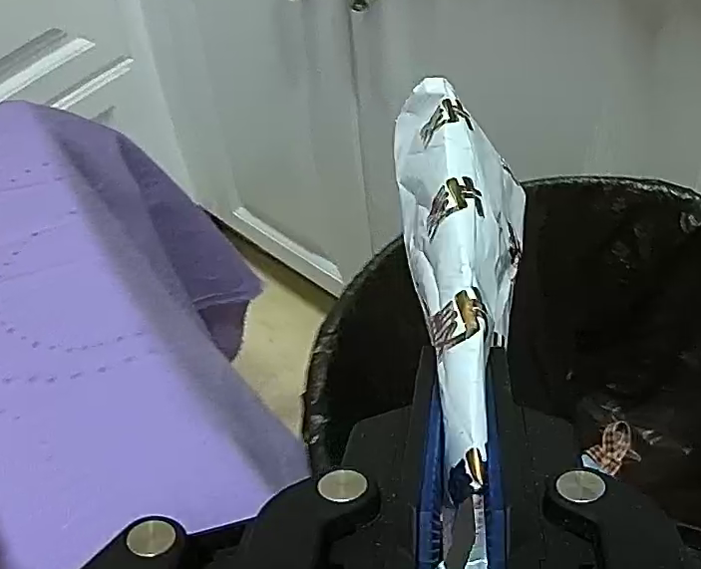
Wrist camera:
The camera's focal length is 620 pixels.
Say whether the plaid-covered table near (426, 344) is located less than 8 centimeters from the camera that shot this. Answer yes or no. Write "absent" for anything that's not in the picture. absent
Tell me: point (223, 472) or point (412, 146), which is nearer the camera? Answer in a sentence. It looks like point (412, 146) is nearer.
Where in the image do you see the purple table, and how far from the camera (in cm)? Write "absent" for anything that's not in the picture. (45, 331), 20.6 centimeters
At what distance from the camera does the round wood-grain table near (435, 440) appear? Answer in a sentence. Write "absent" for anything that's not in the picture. absent
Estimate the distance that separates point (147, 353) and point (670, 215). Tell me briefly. Roughly 28.4 centimeters.
